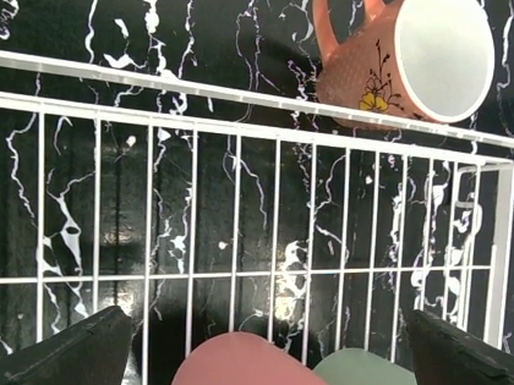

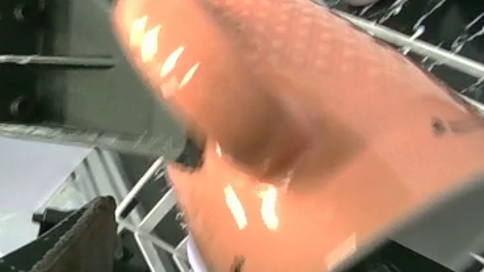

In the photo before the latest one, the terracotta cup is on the right.
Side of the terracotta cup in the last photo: right.
